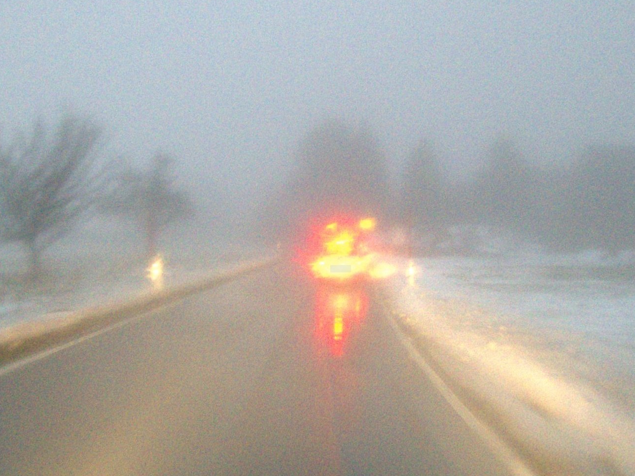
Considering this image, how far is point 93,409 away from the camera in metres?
7.02

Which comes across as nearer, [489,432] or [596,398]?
[489,432]

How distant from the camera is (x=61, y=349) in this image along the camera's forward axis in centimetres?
1063

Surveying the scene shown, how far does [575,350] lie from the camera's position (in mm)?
10517

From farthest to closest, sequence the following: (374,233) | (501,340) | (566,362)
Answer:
(374,233) → (501,340) → (566,362)

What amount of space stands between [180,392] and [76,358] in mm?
2626

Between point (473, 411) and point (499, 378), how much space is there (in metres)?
2.16

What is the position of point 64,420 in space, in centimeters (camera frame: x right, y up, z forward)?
(-212, -146, 660)

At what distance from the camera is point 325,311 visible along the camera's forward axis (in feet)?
87.1

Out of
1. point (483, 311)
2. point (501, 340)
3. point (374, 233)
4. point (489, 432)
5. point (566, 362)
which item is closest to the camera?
point (489, 432)

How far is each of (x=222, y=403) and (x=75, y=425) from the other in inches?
56.7

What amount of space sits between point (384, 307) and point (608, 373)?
9.27 m

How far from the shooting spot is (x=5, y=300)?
70.6 ft

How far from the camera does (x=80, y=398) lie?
7.39 metres

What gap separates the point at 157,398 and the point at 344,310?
19265 millimetres

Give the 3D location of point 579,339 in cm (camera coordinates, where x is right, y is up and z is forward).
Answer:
(411, -152, 1269)

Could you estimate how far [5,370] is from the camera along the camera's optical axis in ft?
29.3

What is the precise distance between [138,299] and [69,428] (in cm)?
1204

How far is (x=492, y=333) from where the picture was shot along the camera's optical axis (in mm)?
12360

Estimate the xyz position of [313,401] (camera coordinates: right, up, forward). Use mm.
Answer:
(-43, -1479, 7553)

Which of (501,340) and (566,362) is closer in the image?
(566,362)

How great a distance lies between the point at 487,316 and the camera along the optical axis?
49.3ft

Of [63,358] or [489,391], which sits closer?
[489,391]
